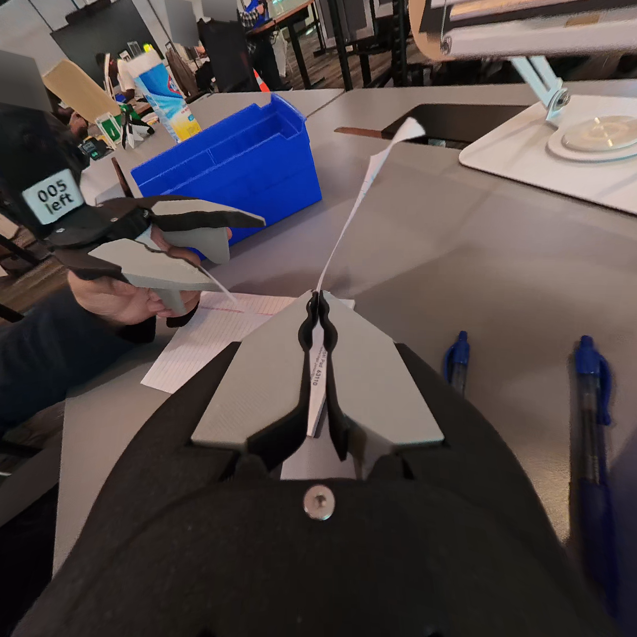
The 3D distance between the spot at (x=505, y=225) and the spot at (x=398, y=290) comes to 12.1 cm.
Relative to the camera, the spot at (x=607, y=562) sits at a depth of 11.6 cm.
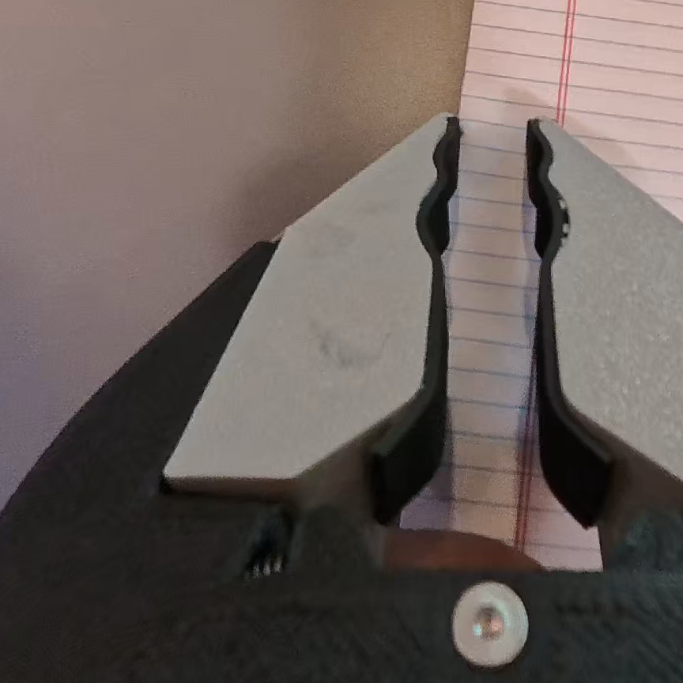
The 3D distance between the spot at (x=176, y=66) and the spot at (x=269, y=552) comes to 13.0 cm.
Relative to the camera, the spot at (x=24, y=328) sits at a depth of 16.6 cm.
